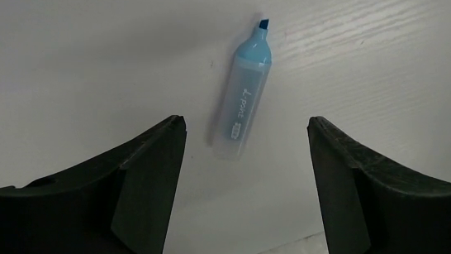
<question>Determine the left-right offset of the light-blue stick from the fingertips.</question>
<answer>0.3 cm to the left</answer>
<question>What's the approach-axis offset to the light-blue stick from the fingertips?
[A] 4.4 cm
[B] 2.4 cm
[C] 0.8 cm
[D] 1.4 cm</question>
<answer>[A] 4.4 cm</answer>
